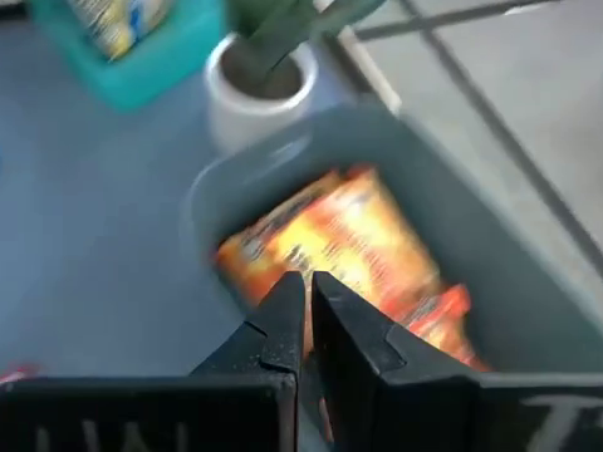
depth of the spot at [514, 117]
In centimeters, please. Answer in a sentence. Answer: In this image, the depth of the spot at [514, 117] is roughly 171.2 centimeters.
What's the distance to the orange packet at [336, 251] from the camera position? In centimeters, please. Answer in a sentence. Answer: From the viewpoint of this photo, the orange packet at [336, 251] is 30.0 centimeters away.
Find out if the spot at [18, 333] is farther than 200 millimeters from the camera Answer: yes
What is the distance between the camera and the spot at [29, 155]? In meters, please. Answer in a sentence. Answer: The distance between the lens and the spot at [29, 155] is 0.362 meters.
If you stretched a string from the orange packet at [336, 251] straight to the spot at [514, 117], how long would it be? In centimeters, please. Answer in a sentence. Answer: Taking depth into account, the orange packet at [336, 251] and the spot at [514, 117] are 170.6 centimeters apart.
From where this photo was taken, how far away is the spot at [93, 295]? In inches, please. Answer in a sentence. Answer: The distance between the lens and the spot at [93, 295] is 12.7 inches.
